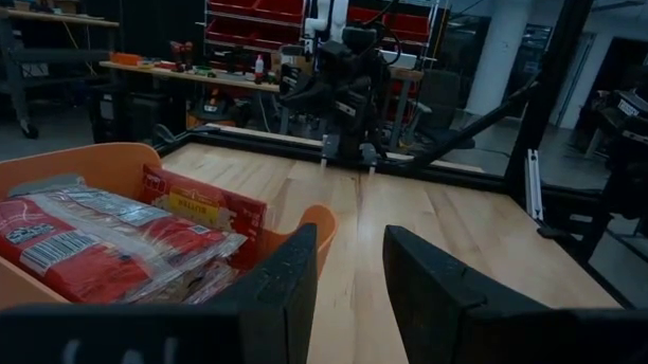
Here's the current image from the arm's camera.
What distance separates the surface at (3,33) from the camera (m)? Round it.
3.09 m
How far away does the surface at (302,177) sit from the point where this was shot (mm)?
678 mm
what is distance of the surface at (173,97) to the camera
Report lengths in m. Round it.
3.11 m
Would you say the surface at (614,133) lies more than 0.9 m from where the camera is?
No
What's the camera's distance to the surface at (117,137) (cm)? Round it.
291 cm
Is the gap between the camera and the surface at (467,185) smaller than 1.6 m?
Yes
